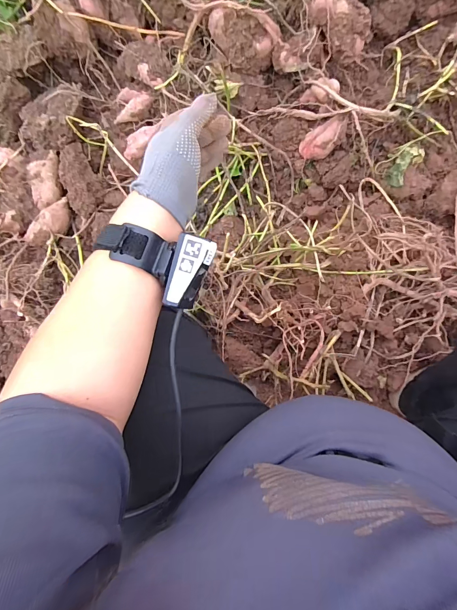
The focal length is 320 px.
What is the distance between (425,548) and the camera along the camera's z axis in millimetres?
174

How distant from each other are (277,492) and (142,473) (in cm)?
17.5

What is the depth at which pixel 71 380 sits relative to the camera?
26.0 centimetres

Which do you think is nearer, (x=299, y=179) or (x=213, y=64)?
(x=213, y=64)

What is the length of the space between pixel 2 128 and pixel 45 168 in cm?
28.6

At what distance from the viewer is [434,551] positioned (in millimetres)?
173

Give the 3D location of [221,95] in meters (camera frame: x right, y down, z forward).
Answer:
(-0.015, -0.451, 0.642)

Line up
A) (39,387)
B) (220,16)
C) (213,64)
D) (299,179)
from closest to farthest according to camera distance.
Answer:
(39,387) < (220,16) < (213,64) < (299,179)

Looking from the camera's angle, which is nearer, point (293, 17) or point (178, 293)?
point (178, 293)

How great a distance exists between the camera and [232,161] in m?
0.695

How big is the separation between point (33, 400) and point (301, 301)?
53.5cm

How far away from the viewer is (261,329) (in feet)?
2.409

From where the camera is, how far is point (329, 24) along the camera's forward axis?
1.776ft

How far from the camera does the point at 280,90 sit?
0.675m

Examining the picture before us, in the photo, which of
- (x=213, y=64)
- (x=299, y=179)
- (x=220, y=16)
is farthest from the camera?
(x=299, y=179)

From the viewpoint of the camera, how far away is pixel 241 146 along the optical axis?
2.257ft

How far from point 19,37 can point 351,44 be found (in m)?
0.695

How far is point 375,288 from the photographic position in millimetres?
691

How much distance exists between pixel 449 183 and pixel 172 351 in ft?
2.135

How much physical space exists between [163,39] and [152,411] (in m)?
0.728

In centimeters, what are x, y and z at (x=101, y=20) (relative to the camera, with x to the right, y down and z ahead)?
(-26.3, -59.0, 60.8)

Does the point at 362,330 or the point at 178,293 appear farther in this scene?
the point at 362,330

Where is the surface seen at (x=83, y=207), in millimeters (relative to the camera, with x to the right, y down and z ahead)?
(-304, -205, 651)
